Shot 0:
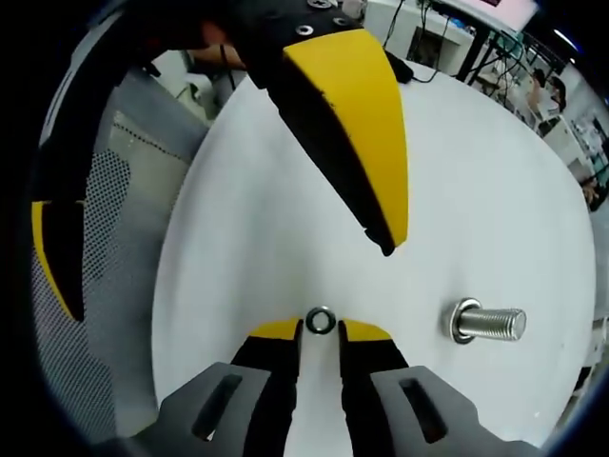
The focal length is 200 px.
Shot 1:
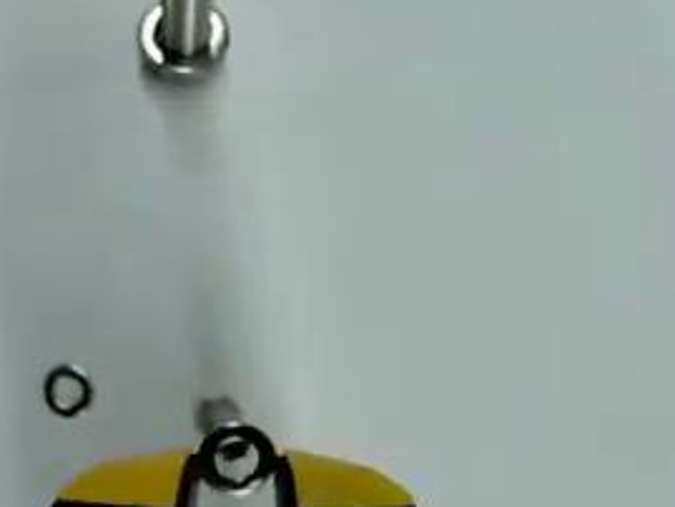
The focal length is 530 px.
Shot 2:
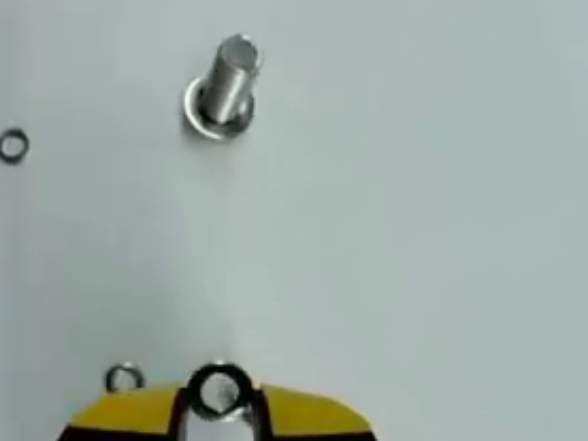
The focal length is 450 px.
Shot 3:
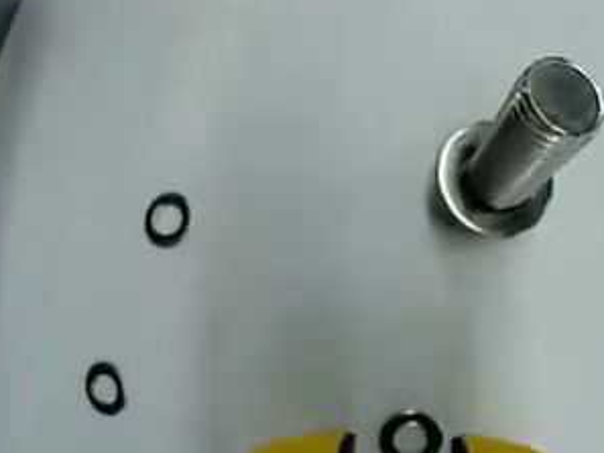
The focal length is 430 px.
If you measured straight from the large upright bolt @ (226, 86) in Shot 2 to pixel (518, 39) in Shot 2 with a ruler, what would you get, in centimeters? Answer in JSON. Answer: {"result_cm": 28.5}
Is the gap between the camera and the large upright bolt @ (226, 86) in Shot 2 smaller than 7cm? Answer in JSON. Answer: {"result": false}
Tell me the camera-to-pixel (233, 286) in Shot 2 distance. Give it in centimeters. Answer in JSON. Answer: {"result_cm": 21.8}
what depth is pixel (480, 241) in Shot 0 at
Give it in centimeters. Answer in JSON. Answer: {"result_cm": 13.4}
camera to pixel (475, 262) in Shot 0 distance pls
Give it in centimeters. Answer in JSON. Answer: {"result_cm": 12.9}
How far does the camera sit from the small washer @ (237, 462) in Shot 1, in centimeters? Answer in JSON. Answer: {"result_cm": 12.6}
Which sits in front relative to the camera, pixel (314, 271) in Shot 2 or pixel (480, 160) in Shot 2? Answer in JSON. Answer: {"result": "pixel (314, 271) in Shot 2"}
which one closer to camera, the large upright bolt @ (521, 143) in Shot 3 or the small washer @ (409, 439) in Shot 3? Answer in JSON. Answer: {"result": "large upright bolt"}
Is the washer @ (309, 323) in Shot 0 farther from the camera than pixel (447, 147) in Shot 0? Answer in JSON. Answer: {"result": false}
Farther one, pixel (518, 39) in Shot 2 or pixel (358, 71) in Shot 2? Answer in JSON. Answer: {"result": "pixel (518, 39) in Shot 2"}
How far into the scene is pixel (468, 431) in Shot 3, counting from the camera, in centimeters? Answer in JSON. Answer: {"result_cm": 11.4}
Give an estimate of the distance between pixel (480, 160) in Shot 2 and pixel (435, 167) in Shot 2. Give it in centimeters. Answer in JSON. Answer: {"result_cm": 4.1}
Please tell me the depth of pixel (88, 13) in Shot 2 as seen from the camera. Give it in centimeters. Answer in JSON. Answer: {"result_cm": 22.0}
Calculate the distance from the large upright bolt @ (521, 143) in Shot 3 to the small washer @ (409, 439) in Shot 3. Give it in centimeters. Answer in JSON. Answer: {"result_cm": 9.2}
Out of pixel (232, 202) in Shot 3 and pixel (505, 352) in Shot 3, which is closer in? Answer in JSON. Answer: {"result": "pixel (505, 352) in Shot 3"}
